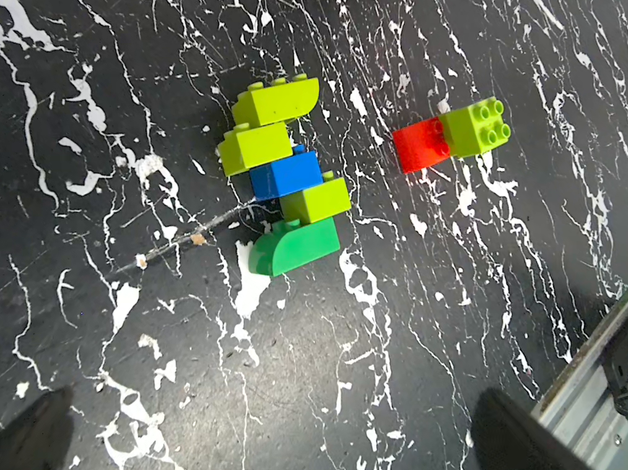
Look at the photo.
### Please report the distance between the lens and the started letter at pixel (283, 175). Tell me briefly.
Depth: 23.2 centimetres.

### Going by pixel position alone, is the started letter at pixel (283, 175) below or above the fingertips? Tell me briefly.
In the picture, the started letter at pixel (283, 175) is above the fingertips.

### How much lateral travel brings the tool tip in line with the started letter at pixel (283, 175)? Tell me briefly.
0.4 centimetres to the right, roughly.

